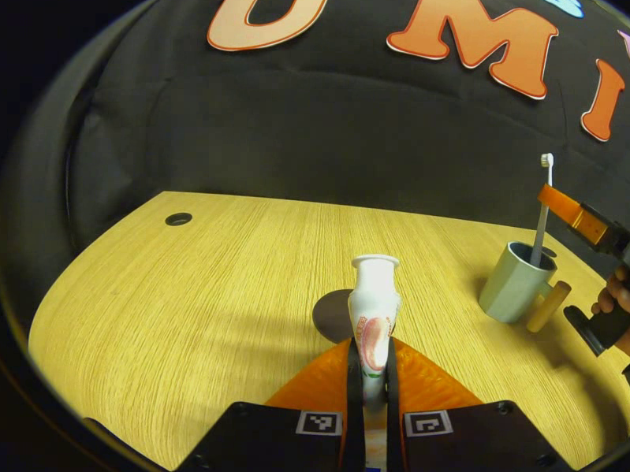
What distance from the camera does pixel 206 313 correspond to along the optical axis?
0.893 feet

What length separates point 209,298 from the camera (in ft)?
0.970

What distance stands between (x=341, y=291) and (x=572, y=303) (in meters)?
0.457

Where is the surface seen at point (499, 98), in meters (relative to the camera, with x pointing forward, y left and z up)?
(0.349, -0.361, 0.344)

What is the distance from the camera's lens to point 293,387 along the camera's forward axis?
91 millimetres

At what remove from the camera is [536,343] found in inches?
8.46

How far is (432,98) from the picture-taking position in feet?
1.270

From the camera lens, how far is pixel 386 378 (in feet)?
0.321

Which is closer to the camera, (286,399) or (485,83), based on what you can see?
(286,399)

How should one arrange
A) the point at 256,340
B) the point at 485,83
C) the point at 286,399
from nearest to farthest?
the point at 286,399 < the point at 256,340 < the point at 485,83

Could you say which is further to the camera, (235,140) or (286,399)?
(235,140)

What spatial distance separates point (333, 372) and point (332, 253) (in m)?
0.305

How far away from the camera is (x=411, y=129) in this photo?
43.8 centimetres

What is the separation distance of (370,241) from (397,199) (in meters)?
0.166

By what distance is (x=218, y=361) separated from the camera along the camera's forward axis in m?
0.216

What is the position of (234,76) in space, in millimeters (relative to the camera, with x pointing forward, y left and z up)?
(400, 188, 360)

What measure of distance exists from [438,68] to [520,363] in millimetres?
579

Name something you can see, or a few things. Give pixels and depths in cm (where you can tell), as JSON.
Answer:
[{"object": "wooden desk", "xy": [199, 297], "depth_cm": 29.5}, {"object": "wooden handle", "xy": [548, 306], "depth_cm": 20.3}, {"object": "white toothpaste tube", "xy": [373, 305], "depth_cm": 12.7}, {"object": "white toothbrush", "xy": [542, 221]}, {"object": "dark round coaster", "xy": [332, 314], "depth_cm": 28.1}, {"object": "pale green cup", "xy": [516, 291], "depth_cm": 23.9}]
